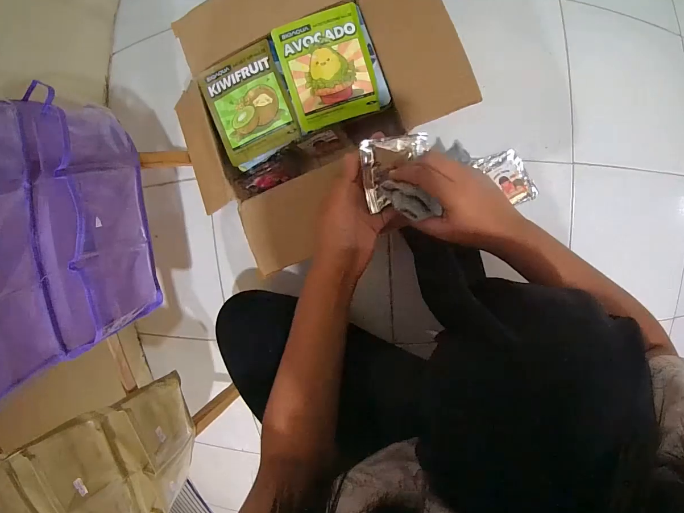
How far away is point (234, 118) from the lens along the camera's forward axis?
17.24 inches

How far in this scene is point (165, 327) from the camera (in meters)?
0.649

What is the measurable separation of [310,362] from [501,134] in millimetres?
423

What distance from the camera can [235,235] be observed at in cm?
57.7

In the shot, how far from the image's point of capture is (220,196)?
482 mm

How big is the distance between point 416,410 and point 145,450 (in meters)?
0.398

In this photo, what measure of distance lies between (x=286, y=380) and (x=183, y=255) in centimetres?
37.5

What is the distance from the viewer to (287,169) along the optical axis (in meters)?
0.500

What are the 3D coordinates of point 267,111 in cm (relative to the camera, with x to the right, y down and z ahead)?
(-10.5, -19.3, 43.7)

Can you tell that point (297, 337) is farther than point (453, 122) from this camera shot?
No

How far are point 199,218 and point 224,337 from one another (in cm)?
22.6

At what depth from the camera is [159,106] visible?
0.546m

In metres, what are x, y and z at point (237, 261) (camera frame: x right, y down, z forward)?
(-0.181, 0.008, 0.586)

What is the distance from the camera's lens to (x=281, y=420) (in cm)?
32.7

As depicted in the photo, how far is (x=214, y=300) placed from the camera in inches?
23.80

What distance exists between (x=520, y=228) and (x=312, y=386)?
0.862ft

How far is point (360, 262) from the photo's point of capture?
1.169 feet

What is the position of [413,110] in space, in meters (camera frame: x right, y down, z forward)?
(0.080, -0.172, 0.381)

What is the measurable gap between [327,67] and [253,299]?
328 mm
